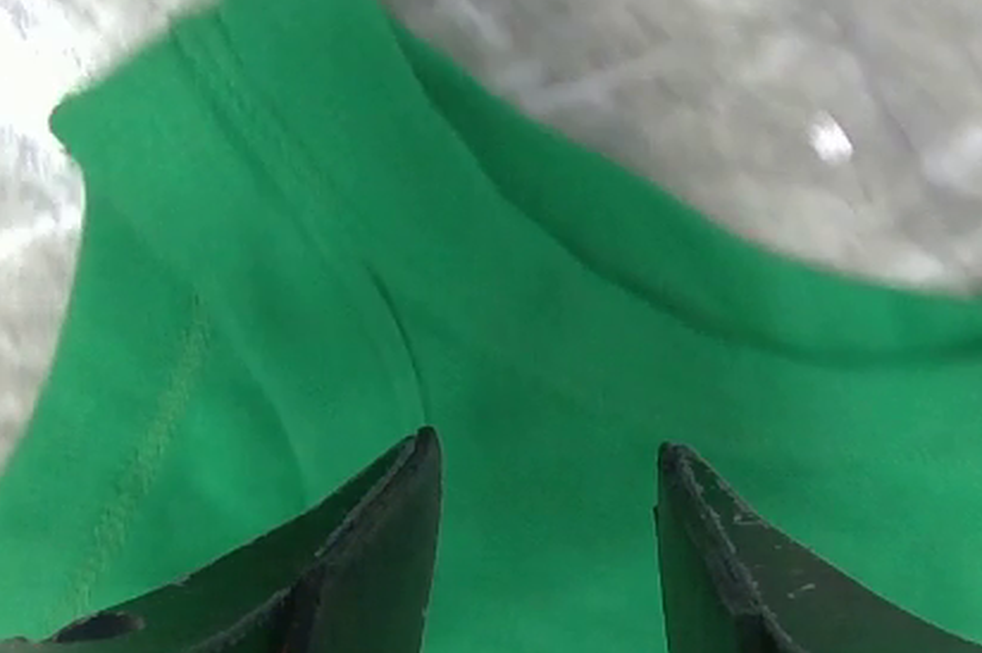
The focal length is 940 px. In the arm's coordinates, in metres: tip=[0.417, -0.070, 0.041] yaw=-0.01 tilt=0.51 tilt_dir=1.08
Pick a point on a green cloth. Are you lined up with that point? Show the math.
Green cloth: pixel (339, 253)
Going straight down, the gripper lands at: (516, 384)
Error right in the picture ≈ -0.029 m
Error up in the picture ≈ 0.028 m
Picture right, in the arm's axes = (cos(yaw), sin(yaw)) = (cos(-0.01), sin(-0.01)) = (1.000, -0.010)
Picture up, in the arm's axes = (-sin(yaw), cos(yaw)) = (0.010, 1.000)
Move = error right × picture right + error up × picture up = -0.029 × (1.000, -0.010) + 0.028 × (0.010, 1.000) = (-0.029, 0.028) m
New position = tip + move = (0.417, -0.070) + (-0.029, 0.028) = (0.388, -0.042) m
Length of the move = √((-0.029)² + 0.028²) = 0.040 m
Lined up (within 0.02 m)? 0.040 ≥ 0.02, so no
